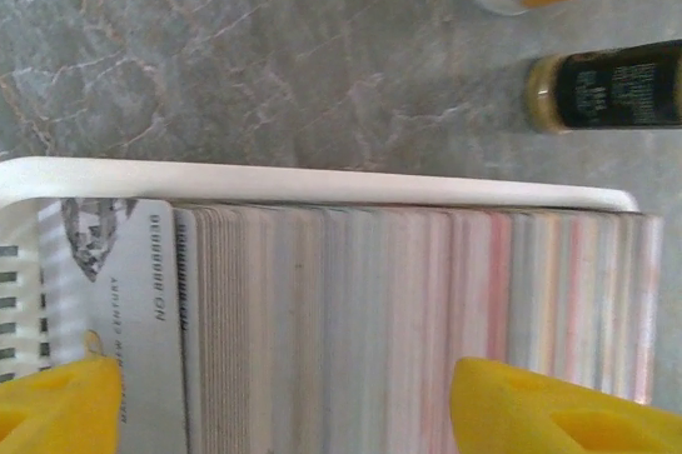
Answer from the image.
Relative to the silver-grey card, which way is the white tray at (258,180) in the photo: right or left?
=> right
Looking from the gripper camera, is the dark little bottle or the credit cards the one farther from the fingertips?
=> the dark little bottle
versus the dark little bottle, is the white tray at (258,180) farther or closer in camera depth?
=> closer
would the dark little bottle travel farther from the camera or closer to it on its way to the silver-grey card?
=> closer
